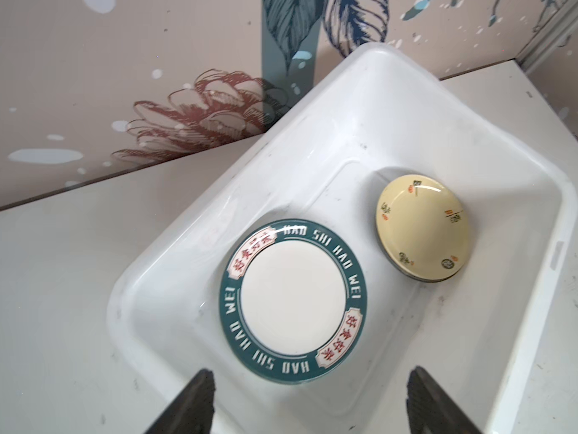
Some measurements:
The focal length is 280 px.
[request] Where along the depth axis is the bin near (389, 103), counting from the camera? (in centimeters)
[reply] Approximately 40.0 centimeters.
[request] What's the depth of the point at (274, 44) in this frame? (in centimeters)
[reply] Approximately 36.7 centimeters.
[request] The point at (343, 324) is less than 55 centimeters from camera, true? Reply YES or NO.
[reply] YES.
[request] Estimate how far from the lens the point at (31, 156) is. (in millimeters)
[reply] Approximately 360 millimeters.
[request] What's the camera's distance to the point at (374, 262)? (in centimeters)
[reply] Approximately 41.2 centimeters.
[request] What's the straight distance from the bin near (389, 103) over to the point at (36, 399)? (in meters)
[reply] Approximately 0.535 meters.
